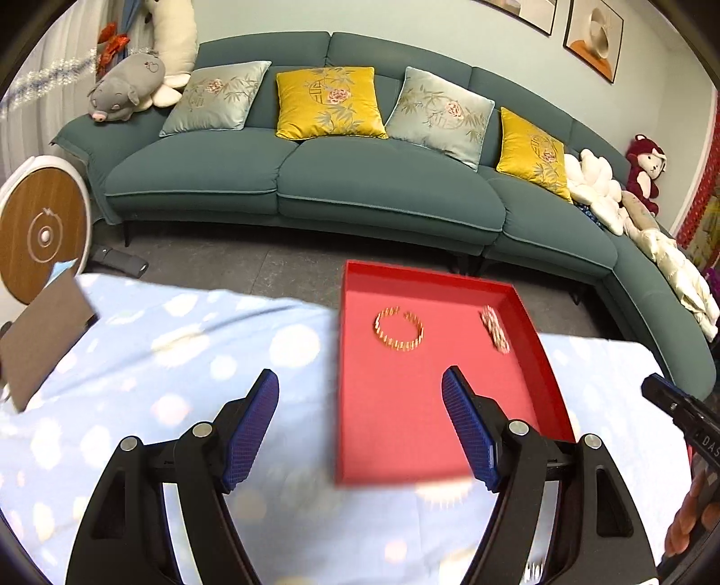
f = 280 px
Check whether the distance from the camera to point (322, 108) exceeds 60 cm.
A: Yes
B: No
A
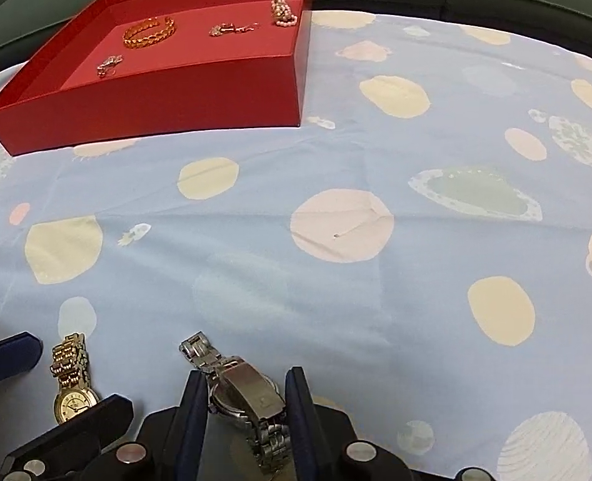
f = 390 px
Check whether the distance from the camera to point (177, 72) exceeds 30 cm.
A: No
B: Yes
A
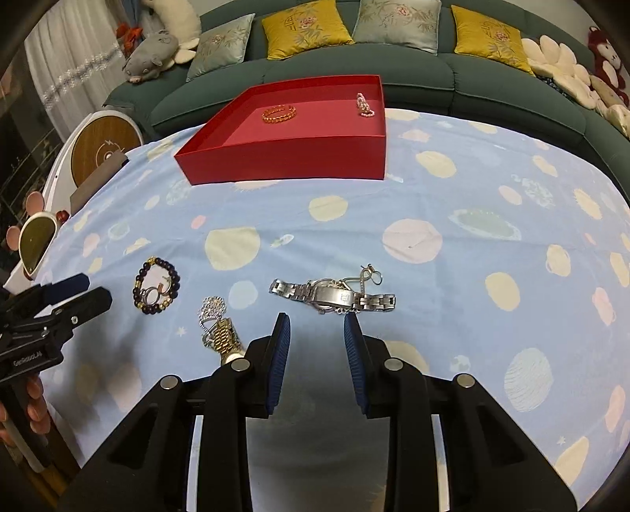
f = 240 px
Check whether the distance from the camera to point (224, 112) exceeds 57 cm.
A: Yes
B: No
B
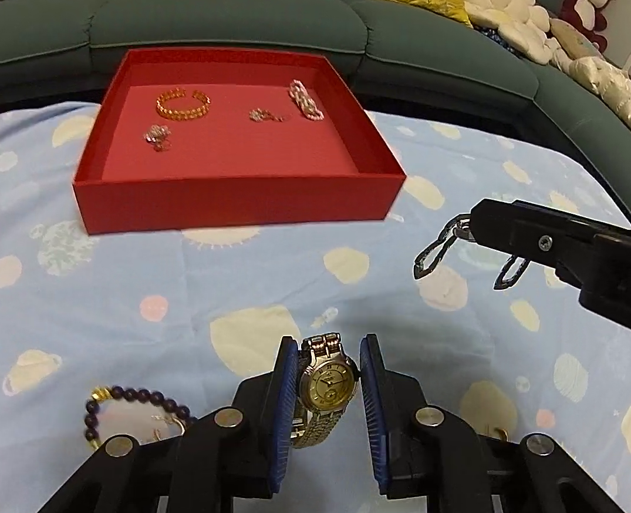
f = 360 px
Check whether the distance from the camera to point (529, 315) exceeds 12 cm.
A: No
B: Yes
B
